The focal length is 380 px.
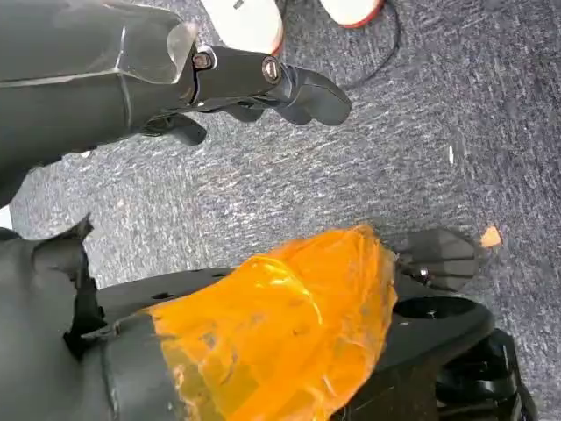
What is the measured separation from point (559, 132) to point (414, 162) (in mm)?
170

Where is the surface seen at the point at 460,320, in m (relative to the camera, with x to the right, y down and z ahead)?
(0.094, 0.058, 0.203)

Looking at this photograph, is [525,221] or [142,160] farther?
[142,160]

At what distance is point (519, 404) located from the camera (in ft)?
0.619

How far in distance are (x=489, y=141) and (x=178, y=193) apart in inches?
22.07

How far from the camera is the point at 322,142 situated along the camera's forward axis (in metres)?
0.626

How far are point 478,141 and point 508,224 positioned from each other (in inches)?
4.59

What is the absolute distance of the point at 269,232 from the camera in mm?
684

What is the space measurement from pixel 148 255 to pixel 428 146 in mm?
611

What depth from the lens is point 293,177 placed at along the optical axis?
656mm

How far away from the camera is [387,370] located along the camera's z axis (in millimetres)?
148

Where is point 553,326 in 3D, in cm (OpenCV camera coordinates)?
(34.9, 14.9, 50.3)

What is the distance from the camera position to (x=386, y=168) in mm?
583

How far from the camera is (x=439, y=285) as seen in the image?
546 mm

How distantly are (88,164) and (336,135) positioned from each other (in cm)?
64.6

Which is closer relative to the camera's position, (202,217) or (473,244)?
(473,244)

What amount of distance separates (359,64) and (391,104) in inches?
3.21

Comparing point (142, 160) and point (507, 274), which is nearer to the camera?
point (507, 274)

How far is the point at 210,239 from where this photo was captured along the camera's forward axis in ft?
2.450

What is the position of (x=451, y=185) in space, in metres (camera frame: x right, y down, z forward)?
(0.239, -0.035, 0.543)

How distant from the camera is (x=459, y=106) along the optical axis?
20.90 inches
